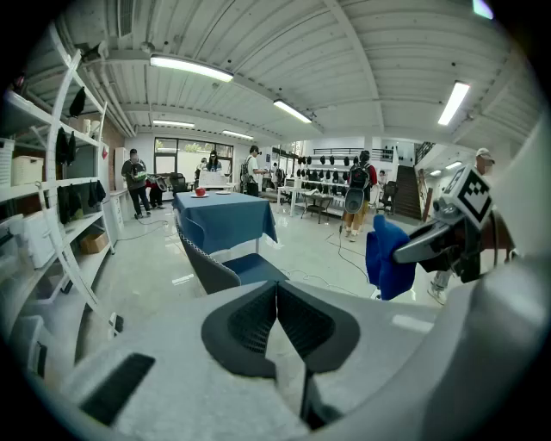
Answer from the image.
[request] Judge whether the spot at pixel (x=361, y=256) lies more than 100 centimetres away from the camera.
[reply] Yes.
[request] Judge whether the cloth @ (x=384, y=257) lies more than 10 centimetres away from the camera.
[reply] Yes.
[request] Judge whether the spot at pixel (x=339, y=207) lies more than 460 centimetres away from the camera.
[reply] No.
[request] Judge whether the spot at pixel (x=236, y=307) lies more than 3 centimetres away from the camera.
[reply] Yes.
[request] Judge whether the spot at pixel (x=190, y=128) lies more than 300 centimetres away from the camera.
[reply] Yes.
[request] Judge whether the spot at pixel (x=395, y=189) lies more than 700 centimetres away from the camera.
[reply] No.
